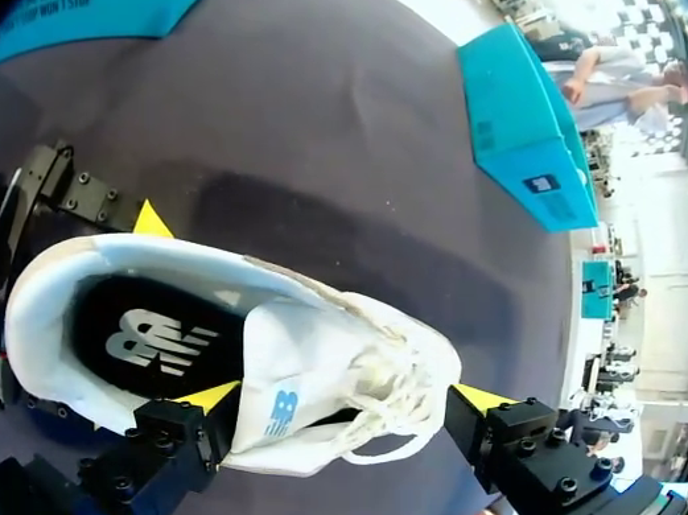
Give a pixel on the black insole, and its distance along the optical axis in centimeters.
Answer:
[151, 340], 11.2 centimeters

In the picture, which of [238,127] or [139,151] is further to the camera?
[238,127]

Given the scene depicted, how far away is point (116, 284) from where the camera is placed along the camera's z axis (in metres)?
0.105

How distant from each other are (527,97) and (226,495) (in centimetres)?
56.0

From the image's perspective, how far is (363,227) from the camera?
0.779ft

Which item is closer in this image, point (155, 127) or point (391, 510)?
point (155, 127)

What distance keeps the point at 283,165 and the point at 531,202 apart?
447 millimetres

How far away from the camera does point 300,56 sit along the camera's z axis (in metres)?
0.220

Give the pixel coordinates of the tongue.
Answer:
(289,384)

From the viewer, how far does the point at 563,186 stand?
0.338m

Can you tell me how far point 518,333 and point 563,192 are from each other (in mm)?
257

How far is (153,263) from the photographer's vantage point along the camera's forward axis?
0.088m

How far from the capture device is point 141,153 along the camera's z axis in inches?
5.74

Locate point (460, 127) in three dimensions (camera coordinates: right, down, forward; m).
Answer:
(0.167, -0.194, 0.350)

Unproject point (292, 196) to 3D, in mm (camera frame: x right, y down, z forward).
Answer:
(-39, -47, 205)

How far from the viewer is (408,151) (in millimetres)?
280

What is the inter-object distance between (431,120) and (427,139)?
1.46 inches

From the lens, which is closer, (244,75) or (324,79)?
(244,75)

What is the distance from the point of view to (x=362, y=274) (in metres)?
0.231
